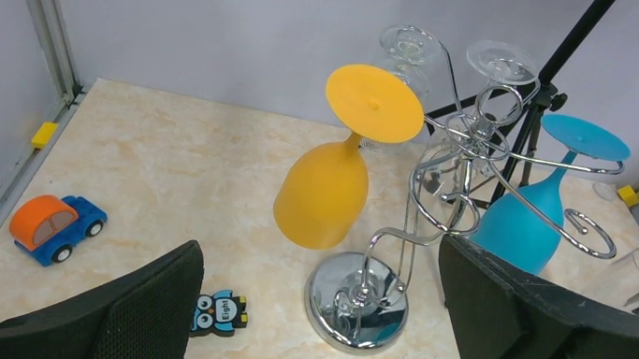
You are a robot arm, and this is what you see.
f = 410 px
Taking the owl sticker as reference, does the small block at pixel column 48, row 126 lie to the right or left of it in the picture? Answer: left
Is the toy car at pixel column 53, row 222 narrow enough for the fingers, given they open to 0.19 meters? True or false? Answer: true
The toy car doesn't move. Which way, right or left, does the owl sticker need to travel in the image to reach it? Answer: left
